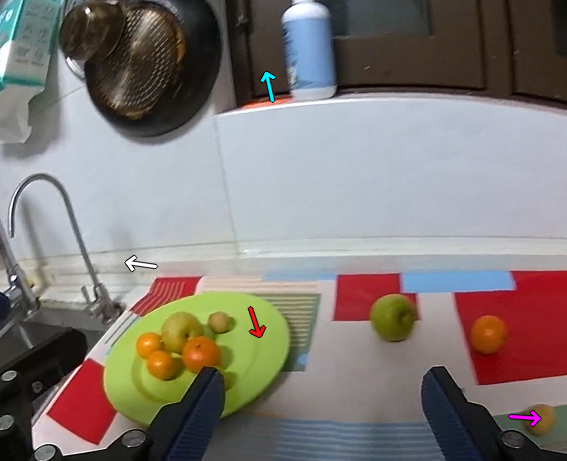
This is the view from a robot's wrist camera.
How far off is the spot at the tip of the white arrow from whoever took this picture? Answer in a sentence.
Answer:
Along the camera's viewing axis, the spot at the tip of the white arrow is 55.2cm out.
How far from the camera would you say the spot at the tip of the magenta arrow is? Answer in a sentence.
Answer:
From the lens, the spot at the tip of the magenta arrow is about 18.1cm away.
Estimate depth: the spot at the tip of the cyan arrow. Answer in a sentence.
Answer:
From the lens, the spot at the tip of the cyan arrow is about 46.0cm away.
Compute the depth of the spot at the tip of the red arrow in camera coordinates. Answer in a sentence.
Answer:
The spot at the tip of the red arrow lies at roughly 36.3cm from the camera.
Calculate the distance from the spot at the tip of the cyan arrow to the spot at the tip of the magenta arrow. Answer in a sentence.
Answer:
The estimated distance from the spot at the tip of the magenta arrow to the spot at the tip of the cyan arrow is 52.5cm.
